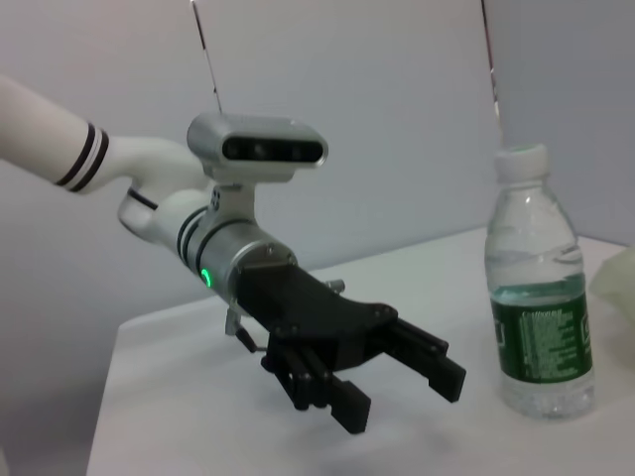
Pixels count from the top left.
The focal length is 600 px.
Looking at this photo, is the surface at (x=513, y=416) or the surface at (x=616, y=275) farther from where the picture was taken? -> Of the two, the surface at (x=513, y=416) and the surface at (x=616, y=275), the farther is the surface at (x=616, y=275).
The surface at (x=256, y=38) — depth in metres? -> The surface at (x=256, y=38) appears at a camera distance of 0.783 metres.
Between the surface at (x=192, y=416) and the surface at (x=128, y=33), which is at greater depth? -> Comparing the surface at (x=128, y=33) and the surface at (x=192, y=416), the more distant object is the surface at (x=128, y=33).
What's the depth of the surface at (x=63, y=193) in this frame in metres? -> In camera coordinates, the surface at (x=63, y=193) has a depth of 0.766 metres.
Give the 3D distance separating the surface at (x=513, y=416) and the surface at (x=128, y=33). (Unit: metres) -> Between the surface at (x=513, y=416) and the surface at (x=128, y=33), the distance is 0.622 metres.
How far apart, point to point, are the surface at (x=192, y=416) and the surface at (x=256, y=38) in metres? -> Between the surface at (x=192, y=416) and the surface at (x=256, y=38), the distance is 0.496 metres.
